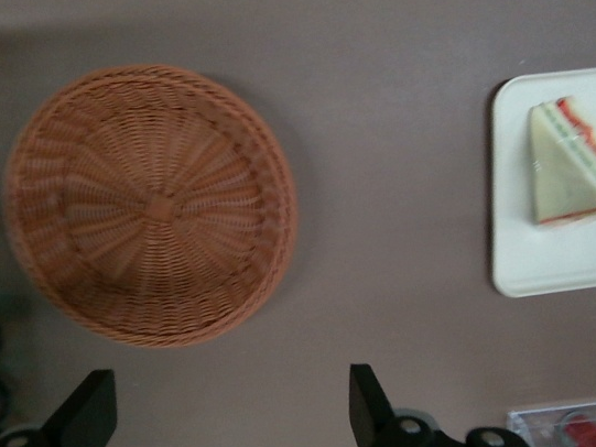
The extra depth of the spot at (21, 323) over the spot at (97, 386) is 14.7 inches.
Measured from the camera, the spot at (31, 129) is 15.8 inches away.
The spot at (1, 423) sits 20.7 inches from the camera.
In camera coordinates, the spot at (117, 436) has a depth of 21.5 inches.
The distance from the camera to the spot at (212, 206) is 18.7 inches.
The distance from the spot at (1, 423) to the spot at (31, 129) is 14.8 inches.
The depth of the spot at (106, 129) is 17.6 inches.
